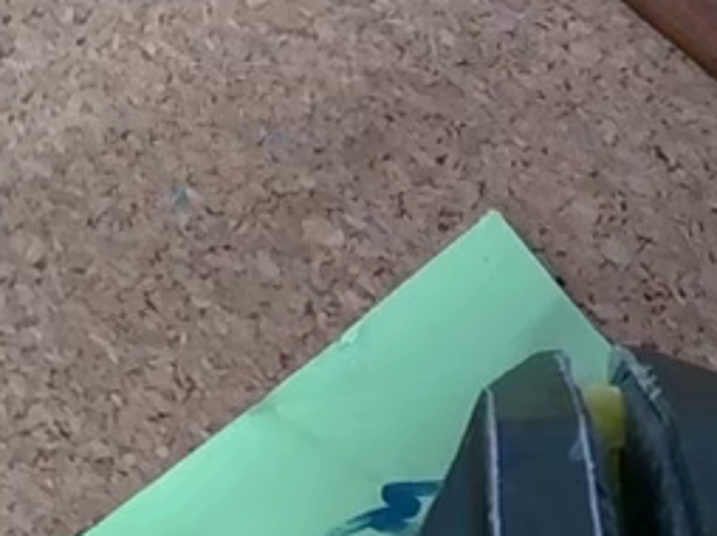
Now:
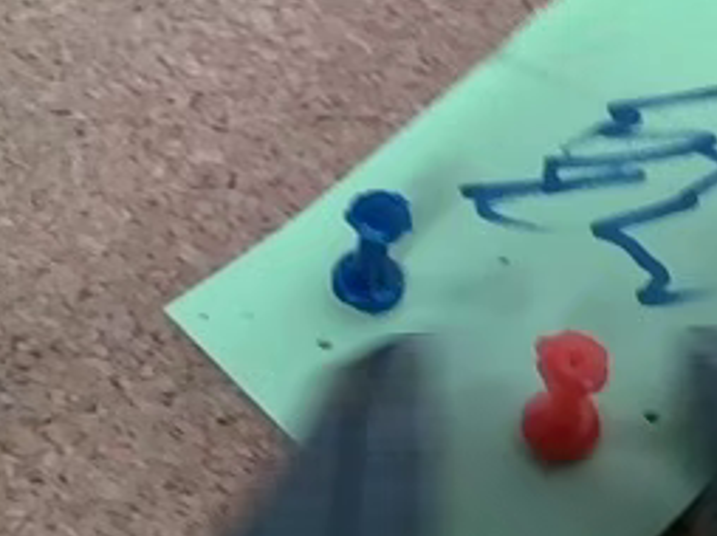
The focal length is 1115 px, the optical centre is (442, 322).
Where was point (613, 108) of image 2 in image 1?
[390, 493]
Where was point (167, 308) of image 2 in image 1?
out of view
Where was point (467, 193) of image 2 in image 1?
out of view
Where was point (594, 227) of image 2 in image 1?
out of view
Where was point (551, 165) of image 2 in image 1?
out of view
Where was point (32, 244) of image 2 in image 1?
out of view
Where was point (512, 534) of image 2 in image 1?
out of view
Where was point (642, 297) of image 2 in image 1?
out of view
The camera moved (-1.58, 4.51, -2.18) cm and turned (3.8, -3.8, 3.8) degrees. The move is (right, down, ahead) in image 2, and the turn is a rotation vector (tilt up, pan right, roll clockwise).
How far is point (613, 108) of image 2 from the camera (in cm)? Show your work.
Same point in image 1: (390, 493)
Lens distortion: small
Without the rotation = (390, 493) rotated by (-3.8, 3.8, -3.8) degrees = (478, 570)
Disparity in y = 570 − 108 = 462 px
Pixels from centre = 570 − 322 = 248 px
Depth = (focal length × move down − pixels from centre × move ahead) ÷ disparity = (1115 × 4.51 − 248 × (-2.18)) ÷ 462 = (5028.65 − (-540.64)) ÷ 462 = 5569.29 ÷ 462 = 12.1 cm
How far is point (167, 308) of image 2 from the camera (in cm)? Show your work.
Same point in image 1: out of view, so can't triangulate
Estimated depth ≈ 11.5 cm
